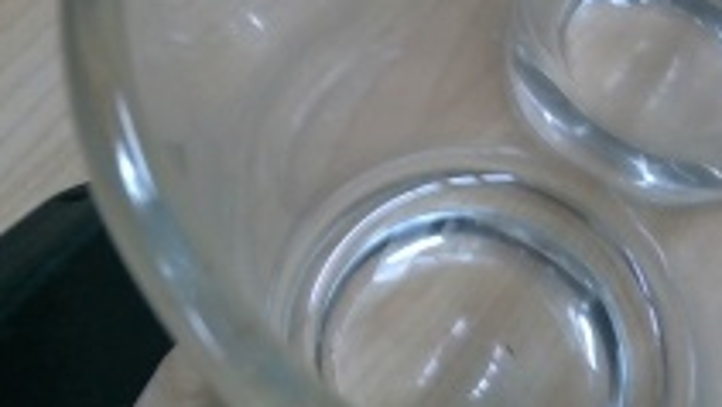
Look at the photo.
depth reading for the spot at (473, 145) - 5.4 inches
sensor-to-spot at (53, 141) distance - 5.1 inches
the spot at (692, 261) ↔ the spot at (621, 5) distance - 2.4 inches
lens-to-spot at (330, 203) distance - 4.8 inches
